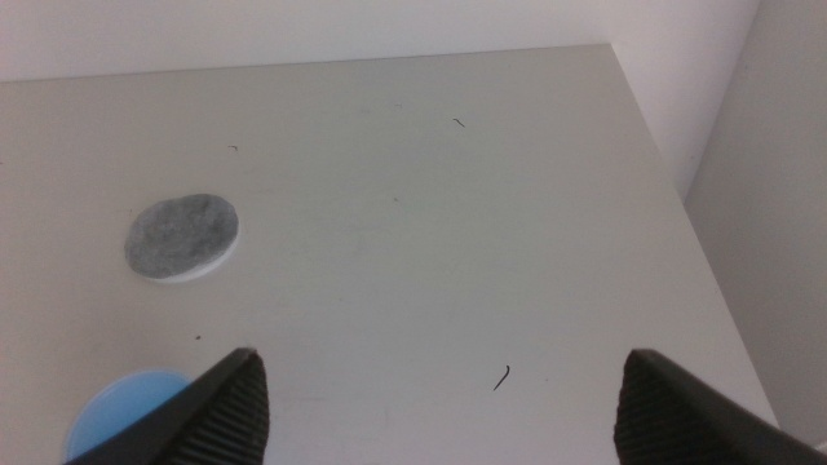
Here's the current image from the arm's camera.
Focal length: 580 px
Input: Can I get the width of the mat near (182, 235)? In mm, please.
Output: Just about 91 mm.
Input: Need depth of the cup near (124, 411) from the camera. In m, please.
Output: That's 0.30 m.
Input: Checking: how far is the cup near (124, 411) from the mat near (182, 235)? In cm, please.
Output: My estimate is 19 cm.
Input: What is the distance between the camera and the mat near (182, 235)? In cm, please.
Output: About 46 cm from the camera.
